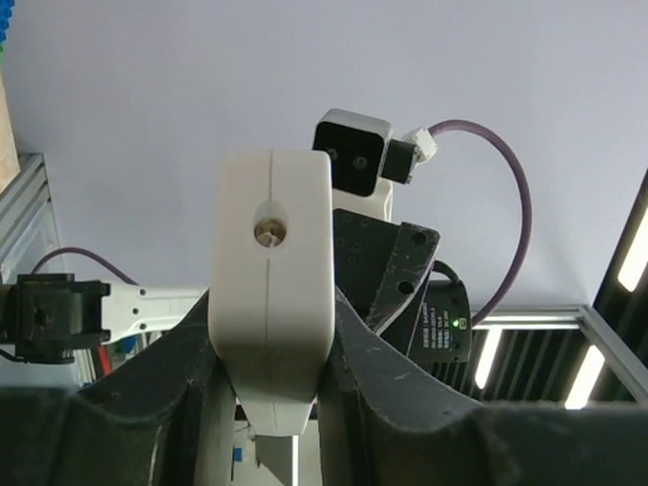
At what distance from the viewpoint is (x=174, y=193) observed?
32.48 inches

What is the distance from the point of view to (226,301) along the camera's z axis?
0.09m

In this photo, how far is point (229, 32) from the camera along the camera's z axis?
0.71 meters

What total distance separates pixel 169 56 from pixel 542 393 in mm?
3471

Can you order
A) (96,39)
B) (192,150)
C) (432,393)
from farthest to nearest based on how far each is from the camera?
1. (192,150)
2. (96,39)
3. (432,393)

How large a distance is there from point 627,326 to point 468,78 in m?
2.40

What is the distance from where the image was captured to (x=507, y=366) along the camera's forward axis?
11.716 ft

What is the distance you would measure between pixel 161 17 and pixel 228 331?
698 mm

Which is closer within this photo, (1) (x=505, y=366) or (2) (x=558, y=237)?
(2) (x=558, y=237)

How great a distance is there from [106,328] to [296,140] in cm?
40.2

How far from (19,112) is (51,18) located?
14.6cm

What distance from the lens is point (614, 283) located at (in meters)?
2.78

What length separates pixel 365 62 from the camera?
2.475 ft

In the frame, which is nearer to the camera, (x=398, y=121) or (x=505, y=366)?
(x=398, y=121)

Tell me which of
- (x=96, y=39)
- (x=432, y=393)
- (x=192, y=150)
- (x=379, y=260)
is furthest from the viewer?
(x=192, y=150)

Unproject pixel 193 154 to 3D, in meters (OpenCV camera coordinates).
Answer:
(-0.195, -0.132, 0.794)

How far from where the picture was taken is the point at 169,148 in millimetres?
784

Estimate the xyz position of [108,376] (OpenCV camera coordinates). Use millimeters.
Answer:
(-35, 21, 85)

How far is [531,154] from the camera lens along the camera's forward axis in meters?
0.87

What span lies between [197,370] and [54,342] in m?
0.47

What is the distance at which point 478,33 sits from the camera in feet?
2.47

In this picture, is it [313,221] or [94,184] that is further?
[94,184]

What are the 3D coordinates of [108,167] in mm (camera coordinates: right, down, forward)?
(-325, -114, 788)
